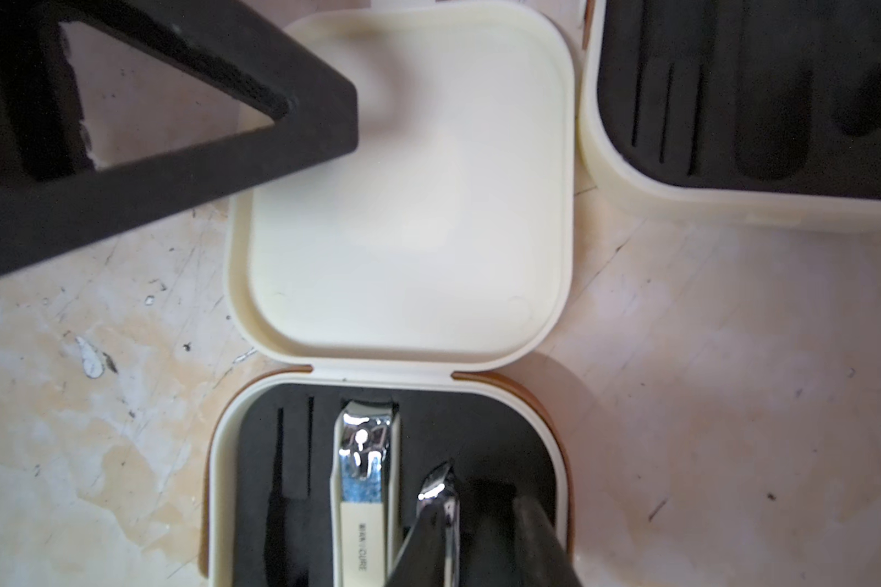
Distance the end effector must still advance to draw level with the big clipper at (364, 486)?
0.6 inches.

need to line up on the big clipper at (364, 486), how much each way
1.3 inches to the left and 0.0 inches up.

